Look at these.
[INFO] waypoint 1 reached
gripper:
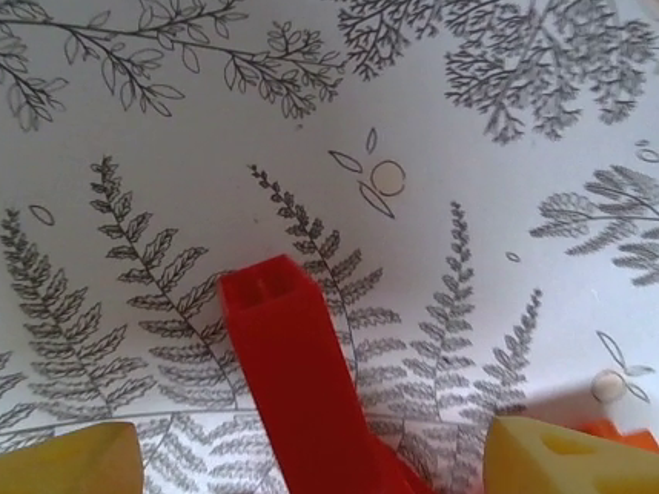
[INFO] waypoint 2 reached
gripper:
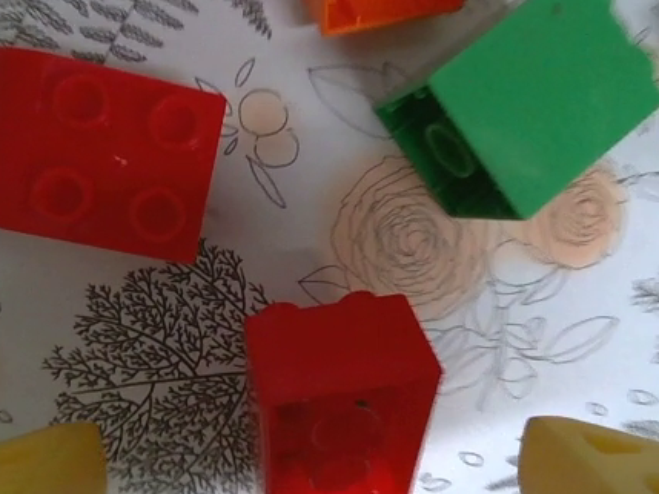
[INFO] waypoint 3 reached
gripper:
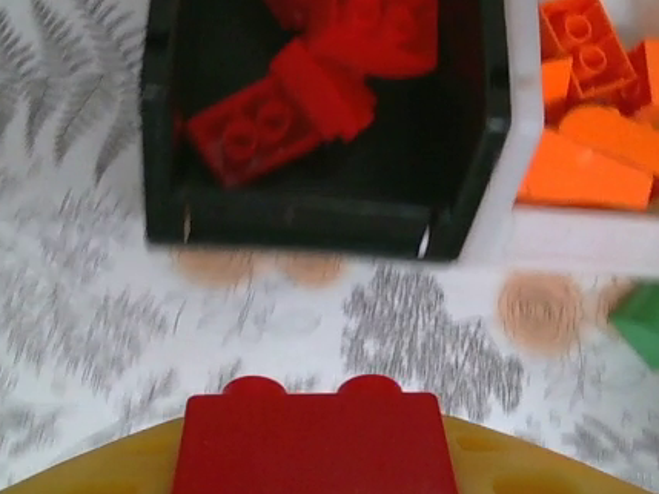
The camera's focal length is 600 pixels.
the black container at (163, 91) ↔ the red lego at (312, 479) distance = 14.4 cm
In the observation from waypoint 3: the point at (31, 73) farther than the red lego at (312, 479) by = 18.4 cm
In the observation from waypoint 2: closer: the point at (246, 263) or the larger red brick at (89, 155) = The larger red brick at (89, 155)
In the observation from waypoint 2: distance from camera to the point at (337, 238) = 13.3 cm
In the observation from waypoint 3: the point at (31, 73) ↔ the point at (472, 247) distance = 20.0 cm
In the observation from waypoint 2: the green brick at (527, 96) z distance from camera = 10.8 cm
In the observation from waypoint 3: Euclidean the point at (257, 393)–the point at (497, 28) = 17.1 cm
